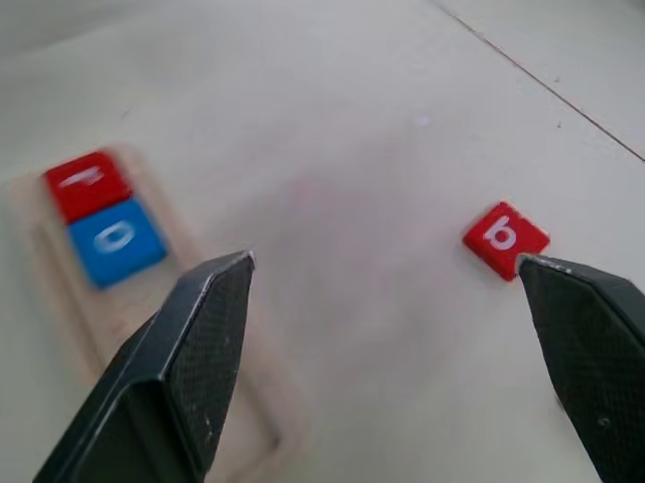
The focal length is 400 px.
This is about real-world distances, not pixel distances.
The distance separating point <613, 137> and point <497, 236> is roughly twelve centimetres.
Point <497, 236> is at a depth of eighteen centimetres.
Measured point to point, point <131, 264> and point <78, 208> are three centimetres apart.
